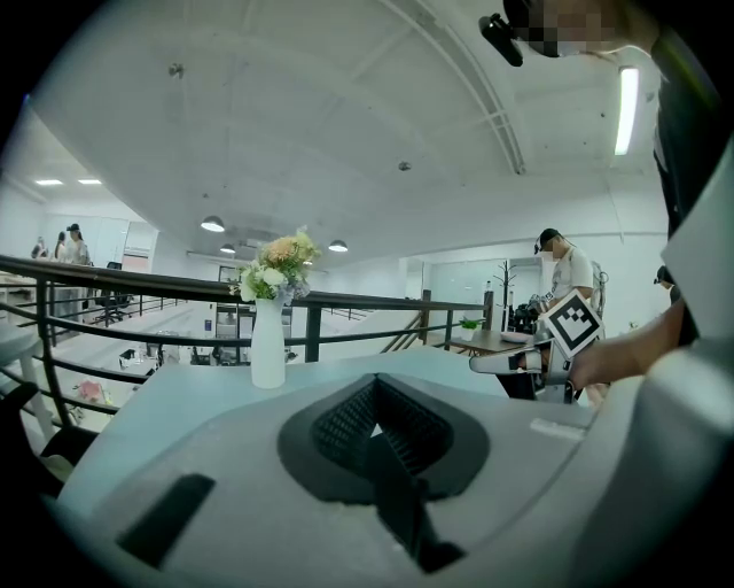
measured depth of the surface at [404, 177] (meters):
3.251
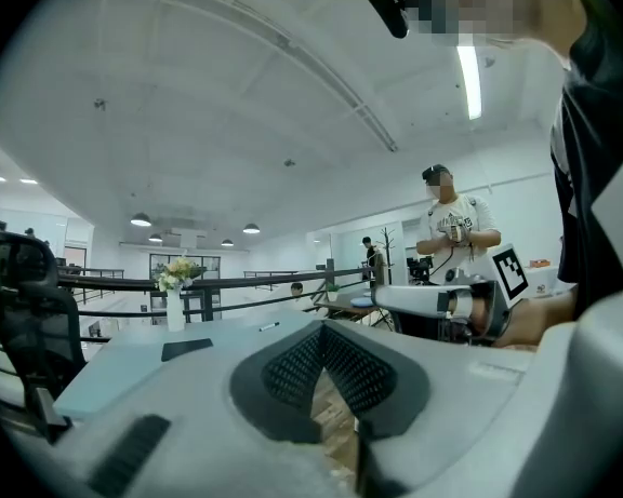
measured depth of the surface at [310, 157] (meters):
3.503
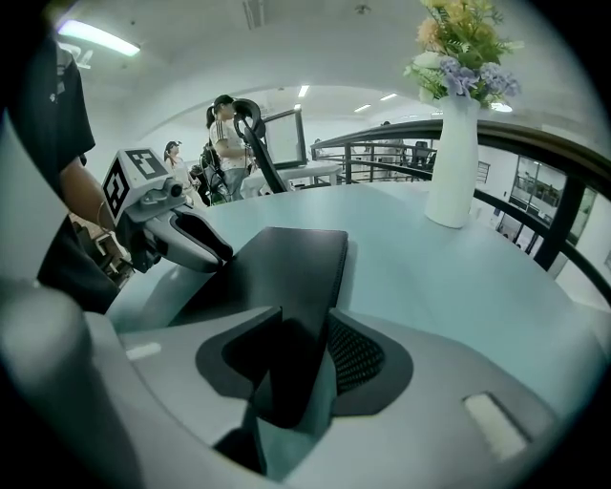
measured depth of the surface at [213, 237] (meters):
0.182
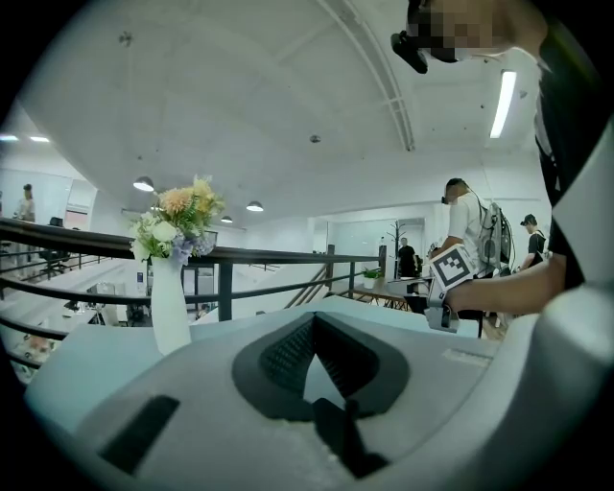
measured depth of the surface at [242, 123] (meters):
2.349
